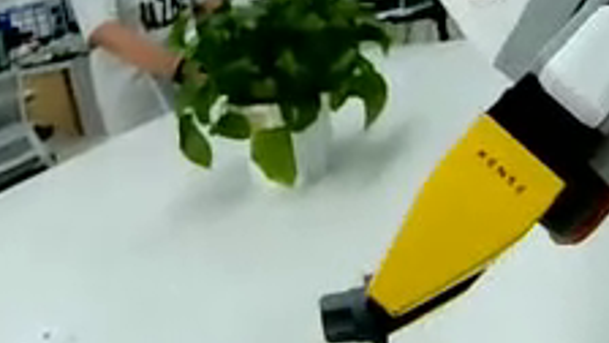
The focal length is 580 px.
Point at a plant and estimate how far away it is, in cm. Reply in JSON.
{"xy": [286, 55], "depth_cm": 76.0}
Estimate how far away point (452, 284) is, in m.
0.124
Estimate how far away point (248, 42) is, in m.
0.774
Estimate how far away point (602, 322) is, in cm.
41.6
